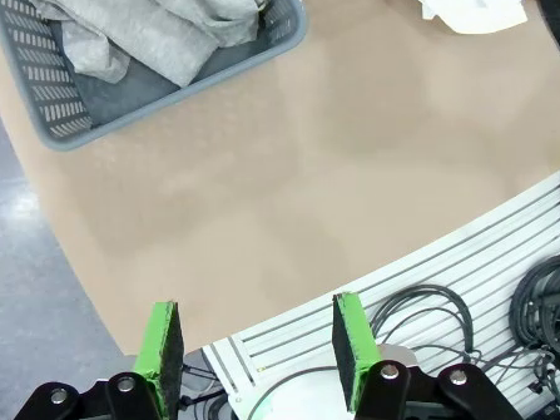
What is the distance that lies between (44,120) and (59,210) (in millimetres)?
159

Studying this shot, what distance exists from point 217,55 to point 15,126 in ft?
0.746

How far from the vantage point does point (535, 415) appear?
2.622ft

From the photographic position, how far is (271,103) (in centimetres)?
45.0

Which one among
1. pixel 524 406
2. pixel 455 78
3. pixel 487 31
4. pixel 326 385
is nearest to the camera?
pixel 487 31

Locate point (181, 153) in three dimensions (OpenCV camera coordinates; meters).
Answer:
(-0.100, -0.057, 0.449)

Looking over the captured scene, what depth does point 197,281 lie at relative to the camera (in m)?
0.484

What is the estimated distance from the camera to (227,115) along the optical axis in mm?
447

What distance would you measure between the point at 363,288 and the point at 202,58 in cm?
42.2

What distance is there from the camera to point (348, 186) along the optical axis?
48.2 centimetres

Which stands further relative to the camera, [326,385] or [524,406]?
[524,406]

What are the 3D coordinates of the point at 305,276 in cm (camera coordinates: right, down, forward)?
(2.8, 7.4, 49.9)

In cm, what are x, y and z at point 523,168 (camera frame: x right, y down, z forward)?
(30.4, -4.7, 50.8)

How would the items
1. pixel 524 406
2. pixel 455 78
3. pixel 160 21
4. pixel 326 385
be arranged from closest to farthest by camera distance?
pixel 160 21 < pixel 455 78 < pixel 326 385 < pixel 524 406

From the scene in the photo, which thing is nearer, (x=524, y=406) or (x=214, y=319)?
(x=214, y=319)

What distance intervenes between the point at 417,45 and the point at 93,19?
334 mm

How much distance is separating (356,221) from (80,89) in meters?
0.323

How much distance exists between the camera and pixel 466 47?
46.4 centimetres

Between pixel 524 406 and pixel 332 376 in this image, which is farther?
pixel 524 406

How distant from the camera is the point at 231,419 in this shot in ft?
4.913

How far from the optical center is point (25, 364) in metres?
1.399

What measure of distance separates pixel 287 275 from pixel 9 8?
38.5 cm

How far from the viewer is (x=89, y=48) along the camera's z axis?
14.88 inches
